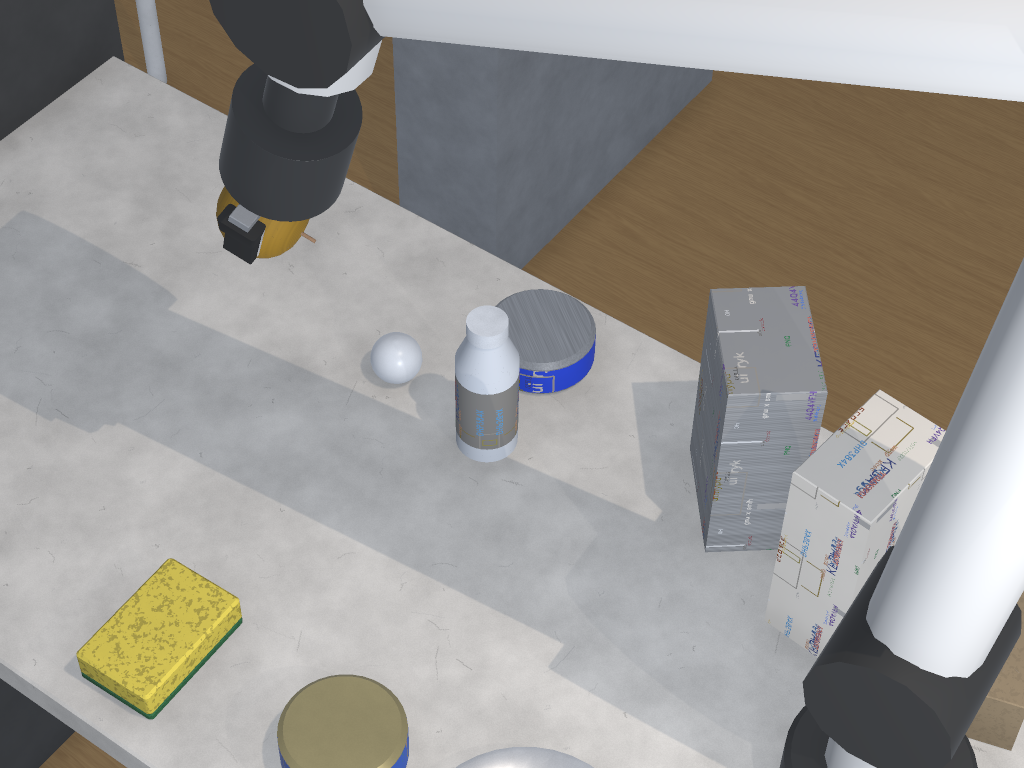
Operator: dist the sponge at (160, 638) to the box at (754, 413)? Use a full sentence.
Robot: The vector from the sponge at (160, 638) to the box at (754, 413) has a length of 43 centimetres.
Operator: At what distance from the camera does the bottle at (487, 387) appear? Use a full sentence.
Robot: The distance between the lens and the bottle at (487, 387) is 140 centimetres.
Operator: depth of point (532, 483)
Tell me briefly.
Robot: Point (532, 483) lies at roughly 146 centimetres from the camera.
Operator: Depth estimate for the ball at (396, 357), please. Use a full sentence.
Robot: The ball at (396, 357) appears at a camera distance of 149 centimetres.
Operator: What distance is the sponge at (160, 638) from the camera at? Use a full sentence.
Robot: The z-distance from the camera to the sponge at (160, 638) is 133 centimetres.
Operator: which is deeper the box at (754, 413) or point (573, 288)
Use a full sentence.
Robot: Between the box at (754, 413) and point (573, 288), the more distant from the lens is point (573, 288).
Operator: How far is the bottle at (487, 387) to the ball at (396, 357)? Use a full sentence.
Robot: The 3D distance between the bottle at (487, 387) and the ball at (396, 357) comes to 11 centimetres.
